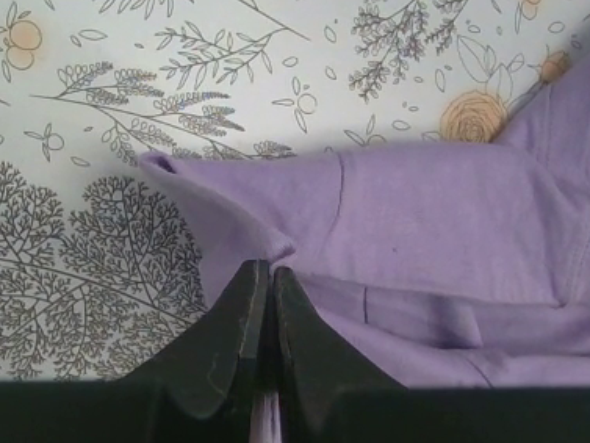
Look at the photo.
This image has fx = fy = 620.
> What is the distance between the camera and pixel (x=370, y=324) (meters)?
Roughly 0.263 m.
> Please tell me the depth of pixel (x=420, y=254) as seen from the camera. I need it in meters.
Roughly 0.253 m.
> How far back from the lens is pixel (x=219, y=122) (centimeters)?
Roughly 23.2 cm.
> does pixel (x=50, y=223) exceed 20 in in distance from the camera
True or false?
False.
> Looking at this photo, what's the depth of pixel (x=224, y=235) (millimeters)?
Roughly 224 mm.
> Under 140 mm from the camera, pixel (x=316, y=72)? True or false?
False.
